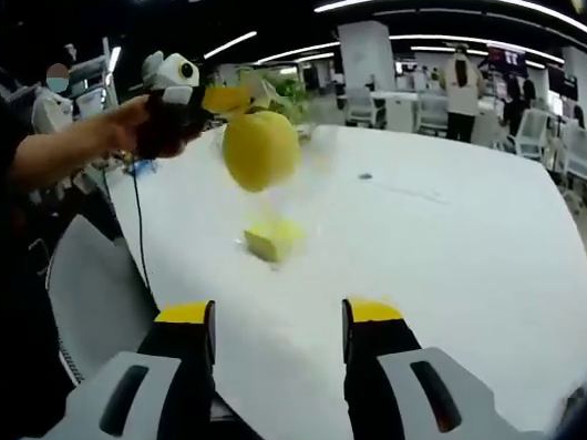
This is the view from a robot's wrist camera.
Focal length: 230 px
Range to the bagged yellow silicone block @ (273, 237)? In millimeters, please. roughly 399mm
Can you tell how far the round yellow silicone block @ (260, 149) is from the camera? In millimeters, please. roughly 193mm
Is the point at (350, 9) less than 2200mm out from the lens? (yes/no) no
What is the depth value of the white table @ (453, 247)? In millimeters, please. roughly 355mm
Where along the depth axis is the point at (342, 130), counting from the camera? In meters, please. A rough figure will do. roughly 1.17m
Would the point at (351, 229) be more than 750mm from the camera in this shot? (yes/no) no
